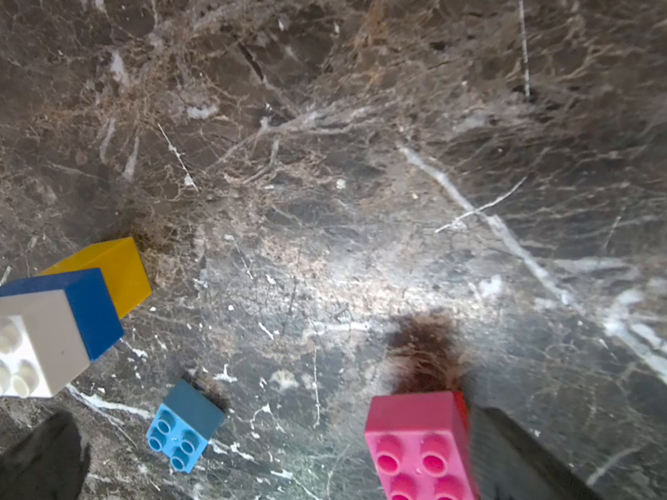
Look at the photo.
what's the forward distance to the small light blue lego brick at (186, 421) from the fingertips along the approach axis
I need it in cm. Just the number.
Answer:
8.3
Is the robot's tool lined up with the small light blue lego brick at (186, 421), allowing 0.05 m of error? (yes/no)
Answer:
no
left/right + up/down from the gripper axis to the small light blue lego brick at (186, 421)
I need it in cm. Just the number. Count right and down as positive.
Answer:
-4.9, 10.8
